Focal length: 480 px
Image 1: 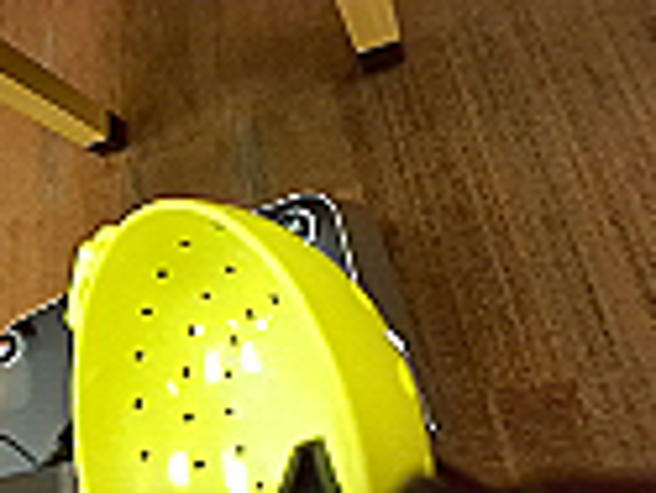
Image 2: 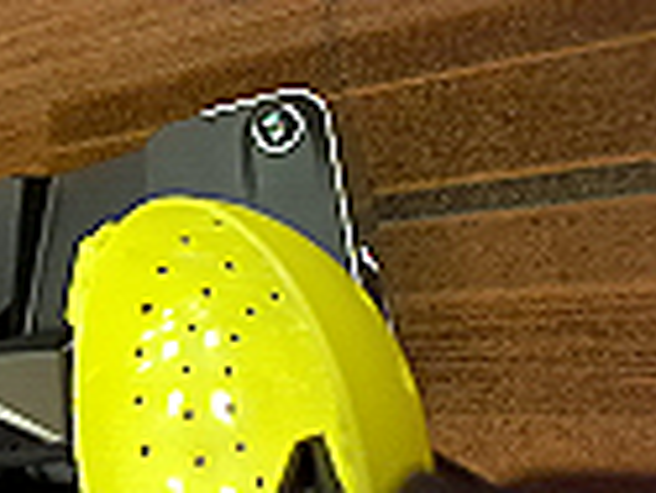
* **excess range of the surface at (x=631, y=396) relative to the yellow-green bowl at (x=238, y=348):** 0.485 meters
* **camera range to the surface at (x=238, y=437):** 0.178 meters
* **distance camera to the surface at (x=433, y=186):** 0.751 meters
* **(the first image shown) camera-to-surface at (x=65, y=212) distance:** 1.152 meters
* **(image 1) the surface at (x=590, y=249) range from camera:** 0.710 meters
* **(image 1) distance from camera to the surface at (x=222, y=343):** 0.203 meters
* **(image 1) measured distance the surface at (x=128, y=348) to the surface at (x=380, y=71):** 0.809 meters
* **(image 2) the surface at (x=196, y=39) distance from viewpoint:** 0.896 meters
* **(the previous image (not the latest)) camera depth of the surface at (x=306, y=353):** 0.199 meters
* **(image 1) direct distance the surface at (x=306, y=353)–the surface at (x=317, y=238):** 0.362 meters
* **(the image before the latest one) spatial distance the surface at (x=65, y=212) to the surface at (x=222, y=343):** 1.142 meters
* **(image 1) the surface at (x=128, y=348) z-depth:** 0.187 meters
